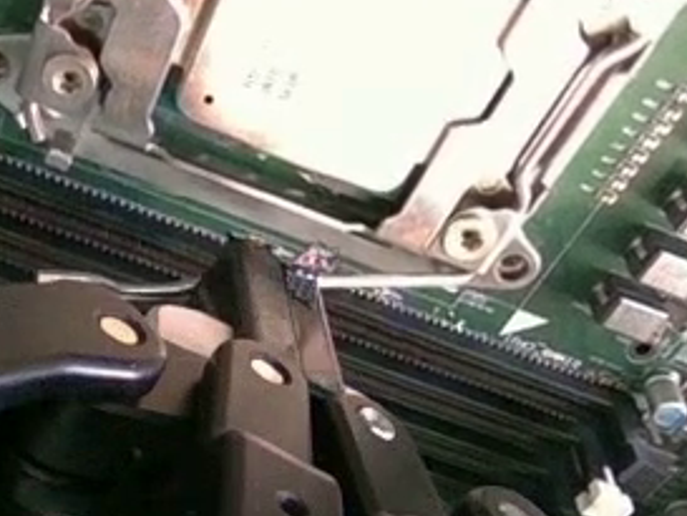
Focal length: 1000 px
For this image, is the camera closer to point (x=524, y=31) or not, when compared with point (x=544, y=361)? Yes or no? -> yes
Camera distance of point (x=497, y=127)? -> That's 15.8cm.
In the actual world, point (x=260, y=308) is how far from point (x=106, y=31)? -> Straight line: 4.8cm.
